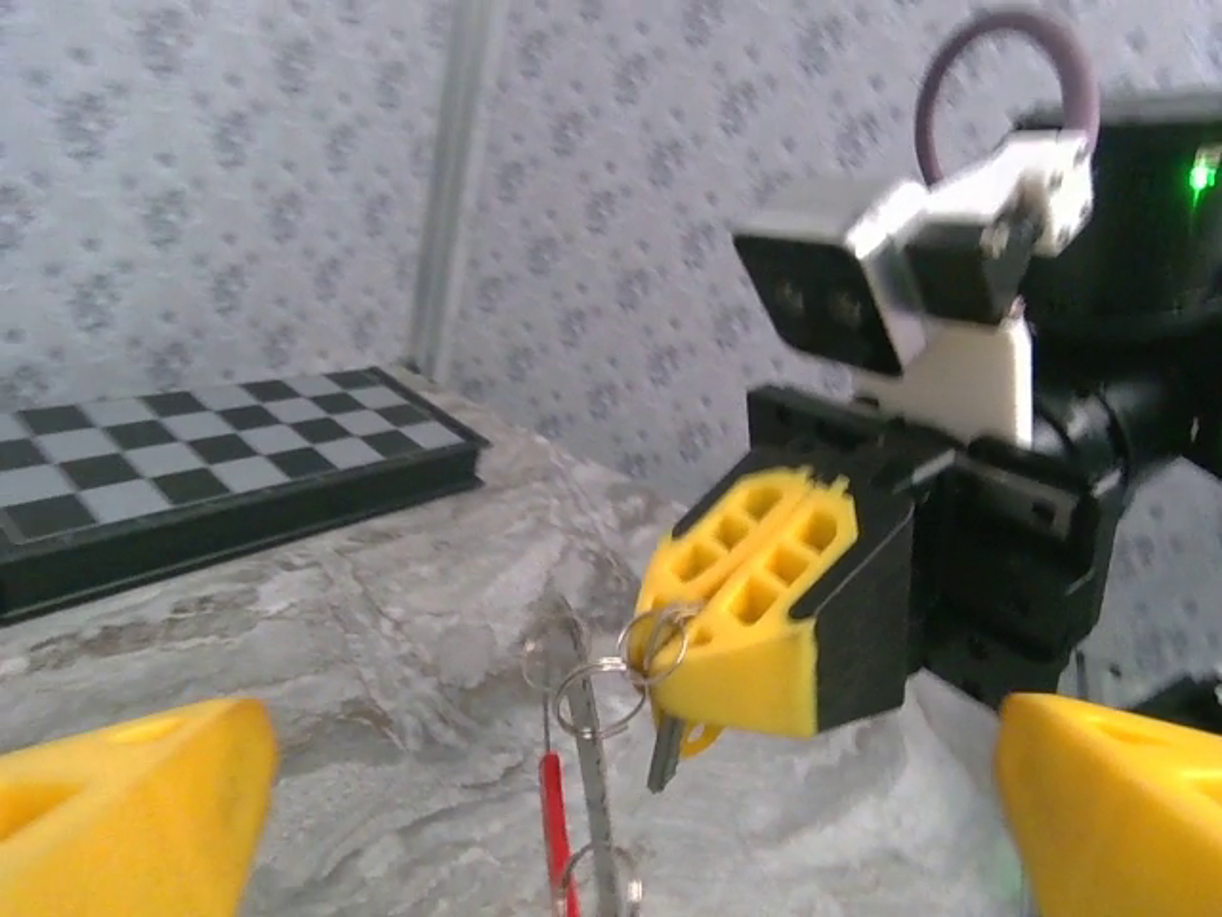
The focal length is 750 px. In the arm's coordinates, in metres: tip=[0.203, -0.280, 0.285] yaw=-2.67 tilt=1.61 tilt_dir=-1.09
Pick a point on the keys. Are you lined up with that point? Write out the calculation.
Keys: pixel (663, 747)
Spot straight below the gripper: below the picture
Offset right in the picture ≈ 0.025 m
Offset up in the picture ≈ 0.069 m
Picture right, in the arm's axes = (cos(yaw), sin(yaw)) = (cos(-2.67), sin(-2.67)) = (-0.891, -0.454)
Picture up, in the arm's axes = (-sin(yaw), cos(yaw)) = (0.454, -0.891)
Move = offset right × picture right + offset up × picture up = 0.025 × (-0.891, -0.454) + 0.069 × (0.454, -0.891) = (0.009, -0.073) m
Target = tip + move = (0.203, -0.280) + (0.009, -0.073) = (0.212, -0.353) m
Length of the move = √(0.009² + (-0.073)²) = 0.074 m
Lined up (within 0.02 m)? 0.074 ≥ 0.02, so no
